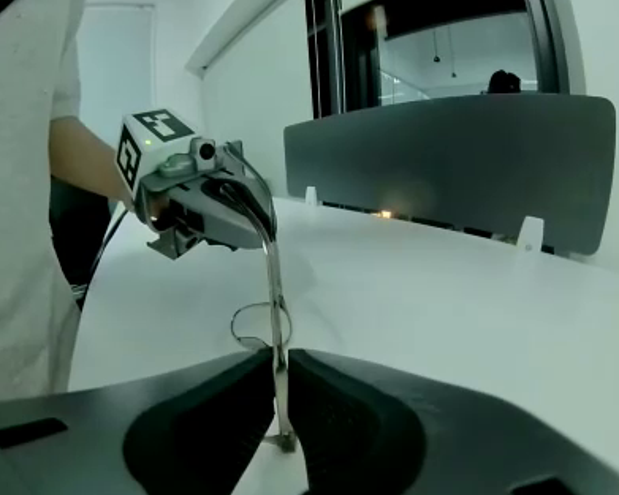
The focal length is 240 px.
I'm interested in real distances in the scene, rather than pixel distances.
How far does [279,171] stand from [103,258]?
97.6 centimetres

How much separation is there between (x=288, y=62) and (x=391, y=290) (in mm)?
1149

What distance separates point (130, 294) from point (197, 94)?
2.13 meters

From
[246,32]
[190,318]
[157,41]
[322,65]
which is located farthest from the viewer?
[157,41]

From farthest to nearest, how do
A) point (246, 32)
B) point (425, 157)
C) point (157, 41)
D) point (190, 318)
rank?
point (157, 41)
point (246, 32)
point (425, 157)
point (190, 318)

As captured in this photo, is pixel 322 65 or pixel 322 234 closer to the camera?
pixel 322 234

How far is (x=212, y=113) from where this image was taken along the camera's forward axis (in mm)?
1635

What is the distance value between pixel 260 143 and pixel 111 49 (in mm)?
1594

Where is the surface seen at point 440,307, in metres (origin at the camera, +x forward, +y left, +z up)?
(0.244, -0.141, -0.065)

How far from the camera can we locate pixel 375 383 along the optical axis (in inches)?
2.85

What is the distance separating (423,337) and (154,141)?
30.8cm

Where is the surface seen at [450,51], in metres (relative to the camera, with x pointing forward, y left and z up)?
(0.763, -0.622, 0.805)

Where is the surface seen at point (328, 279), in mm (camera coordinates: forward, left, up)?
(312, -25, -41)

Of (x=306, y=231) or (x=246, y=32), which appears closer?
(x=306, y=231)

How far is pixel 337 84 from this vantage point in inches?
34.40

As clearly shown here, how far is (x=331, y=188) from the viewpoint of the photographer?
2.238ft

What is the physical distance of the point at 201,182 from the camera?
21.8 centimetres

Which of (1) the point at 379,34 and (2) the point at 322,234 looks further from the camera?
(1) the point at 379,34

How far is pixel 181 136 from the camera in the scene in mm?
210

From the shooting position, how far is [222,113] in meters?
1.52

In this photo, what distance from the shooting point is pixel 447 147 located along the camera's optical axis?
0.41 meters

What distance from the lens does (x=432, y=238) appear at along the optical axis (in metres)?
0.44

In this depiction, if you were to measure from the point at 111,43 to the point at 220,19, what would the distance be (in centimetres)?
108.0
